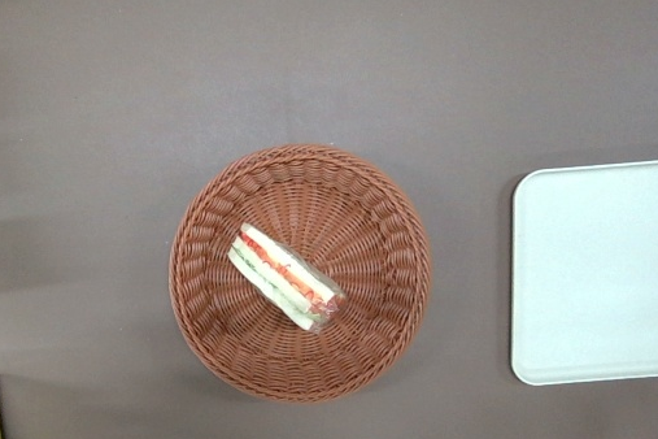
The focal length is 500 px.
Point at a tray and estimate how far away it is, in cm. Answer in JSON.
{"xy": [595, 273], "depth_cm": 61.2}
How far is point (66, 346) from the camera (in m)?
0.641
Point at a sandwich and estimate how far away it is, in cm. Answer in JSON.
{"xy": [286, 278], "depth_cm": 51.9}
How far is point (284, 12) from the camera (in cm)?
56.4
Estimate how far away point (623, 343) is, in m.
0.628
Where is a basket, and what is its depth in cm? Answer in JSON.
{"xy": [218, 314], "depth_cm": 61.5}
